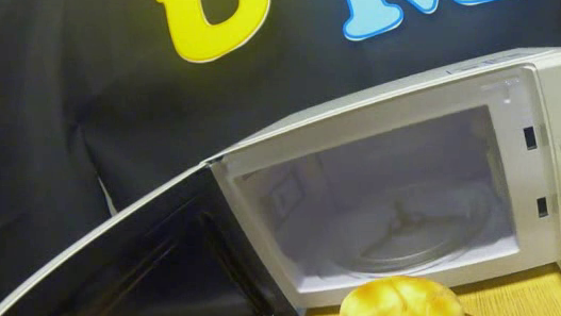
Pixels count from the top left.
1. How do the point at (542, 251) and the point at (137, 23) compare, which is closer to the camera?
The point at (542, 251).
2. Could you tell me how far apart the point at (224, 170) and the point at (475, 286) really are? (in cm) A rough figure will do. Write numbers in words.
Twenty-nine centimetres.
3. What distance is the point at (224, 170) from the camera at? (in cm) A rough figure will do. Write numbers in words.
Thirty-three centimetres.
4. Give the depth of the point at (475, 286) relative to the camera. (in cm) A rough figure will do. Write numbers in words.
Thirty centimetres.
5. Checking: how far is the point at (160, 289) from my camera right now? (in cm) A rough figure will do. Write numbers in words.
Twenty-four centimetres.
